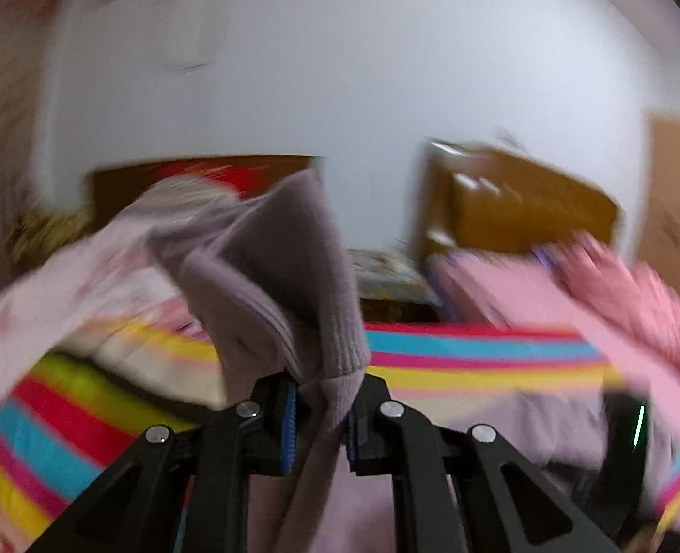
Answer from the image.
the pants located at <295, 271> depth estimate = 9cm
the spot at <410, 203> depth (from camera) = 158cm
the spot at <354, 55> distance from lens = 126cm
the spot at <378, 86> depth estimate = 133cm
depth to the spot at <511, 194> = 146cm
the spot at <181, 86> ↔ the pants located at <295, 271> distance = 174cm
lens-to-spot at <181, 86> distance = 122cm
